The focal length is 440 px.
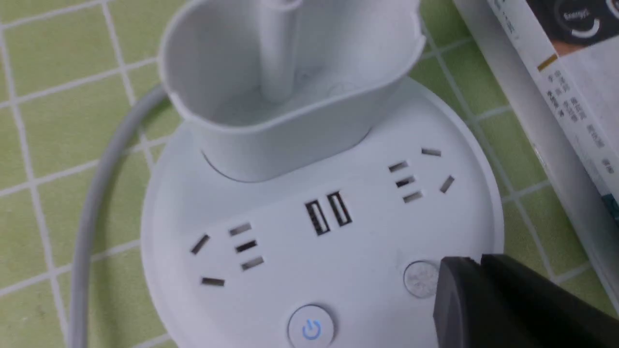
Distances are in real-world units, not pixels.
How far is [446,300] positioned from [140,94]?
154mm

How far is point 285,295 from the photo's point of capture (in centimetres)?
14.8

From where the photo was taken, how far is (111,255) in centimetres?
17.5

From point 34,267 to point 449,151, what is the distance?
6.61 inches

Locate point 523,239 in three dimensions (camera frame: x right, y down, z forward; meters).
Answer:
(0.090, 0.025, 0.187)

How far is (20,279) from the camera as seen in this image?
0.171 m

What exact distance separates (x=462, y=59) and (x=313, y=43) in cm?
8.9

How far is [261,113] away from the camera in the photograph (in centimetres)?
16.8

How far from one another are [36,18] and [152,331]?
0.151 meters

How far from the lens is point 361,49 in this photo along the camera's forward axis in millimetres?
153

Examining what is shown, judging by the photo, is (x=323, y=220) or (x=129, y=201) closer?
(x=323, y=220)

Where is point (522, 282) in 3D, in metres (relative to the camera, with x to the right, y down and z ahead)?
(0.048, 0.024, 0.100)

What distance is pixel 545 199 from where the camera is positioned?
19.2 cm

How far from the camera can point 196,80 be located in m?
0.129

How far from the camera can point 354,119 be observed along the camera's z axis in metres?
0.131

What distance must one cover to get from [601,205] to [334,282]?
0.122m

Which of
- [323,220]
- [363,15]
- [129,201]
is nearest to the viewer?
[363,15]

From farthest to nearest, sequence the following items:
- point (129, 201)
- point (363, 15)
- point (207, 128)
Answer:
point (129, 201) > point (363, 15) > point (207, 128)

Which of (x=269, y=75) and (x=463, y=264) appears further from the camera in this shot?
(x=269, y=75)

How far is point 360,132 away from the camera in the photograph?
150 mm

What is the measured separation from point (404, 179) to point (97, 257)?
0.406 feet

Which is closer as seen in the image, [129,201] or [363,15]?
[363,15]

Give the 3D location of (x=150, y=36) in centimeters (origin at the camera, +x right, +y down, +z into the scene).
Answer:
(-7.4, -6.6, 20.2)
